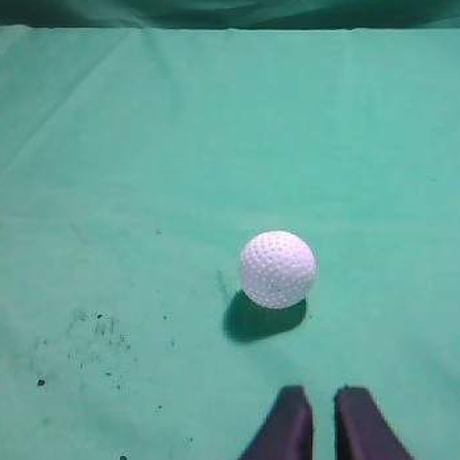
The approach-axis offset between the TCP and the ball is 7 inches.
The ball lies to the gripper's left.
